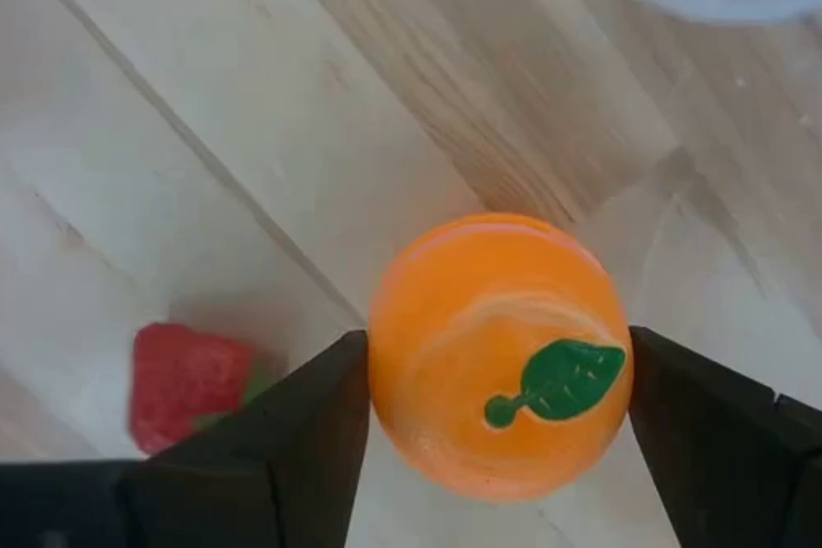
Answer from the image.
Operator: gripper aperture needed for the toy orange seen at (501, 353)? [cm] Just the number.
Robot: 4.5
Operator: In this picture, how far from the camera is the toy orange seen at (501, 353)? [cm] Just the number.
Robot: 8.6
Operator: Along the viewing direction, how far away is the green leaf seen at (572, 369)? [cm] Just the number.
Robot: 8.6
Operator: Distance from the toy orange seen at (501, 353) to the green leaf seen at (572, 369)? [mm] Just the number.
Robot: 12
